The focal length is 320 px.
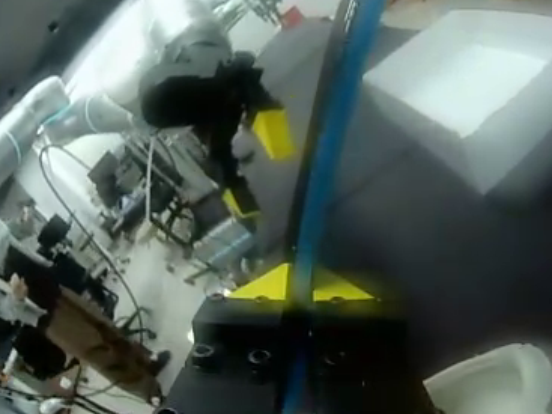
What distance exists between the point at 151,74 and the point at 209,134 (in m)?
0.091

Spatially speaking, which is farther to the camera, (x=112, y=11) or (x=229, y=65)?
(x=112, y=11)

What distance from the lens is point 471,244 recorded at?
32.8cm

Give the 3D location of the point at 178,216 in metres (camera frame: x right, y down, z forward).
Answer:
(-1.103, 0.126, 3.493)

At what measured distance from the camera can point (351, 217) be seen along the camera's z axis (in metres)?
0.523

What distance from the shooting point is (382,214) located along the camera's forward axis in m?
0.474

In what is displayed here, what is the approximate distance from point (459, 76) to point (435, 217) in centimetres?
20.9

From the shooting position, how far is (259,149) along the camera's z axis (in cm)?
105.7

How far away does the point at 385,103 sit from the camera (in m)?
0.559

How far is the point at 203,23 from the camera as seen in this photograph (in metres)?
0.325

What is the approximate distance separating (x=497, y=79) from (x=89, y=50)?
5148mm

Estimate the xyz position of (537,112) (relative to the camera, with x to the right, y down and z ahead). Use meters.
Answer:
(0.334, -0.106, 0.291)

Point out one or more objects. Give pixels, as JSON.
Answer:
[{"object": "insole", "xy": [352, 41]}, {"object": "shoe", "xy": [495, 402]}]

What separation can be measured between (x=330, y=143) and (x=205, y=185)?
220.9cm

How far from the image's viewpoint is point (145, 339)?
235.8 cm

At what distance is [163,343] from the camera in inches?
84.28

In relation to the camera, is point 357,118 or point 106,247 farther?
point 106,247
